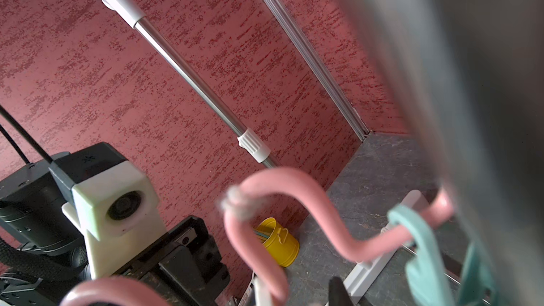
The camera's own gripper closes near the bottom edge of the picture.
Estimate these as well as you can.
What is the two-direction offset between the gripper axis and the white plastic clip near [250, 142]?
The gripper should go 8.0 cm left and 6.4 cm down.

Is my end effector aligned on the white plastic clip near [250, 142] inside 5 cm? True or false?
False.

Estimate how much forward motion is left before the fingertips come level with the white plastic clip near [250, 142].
Around 28.0 cm forward.

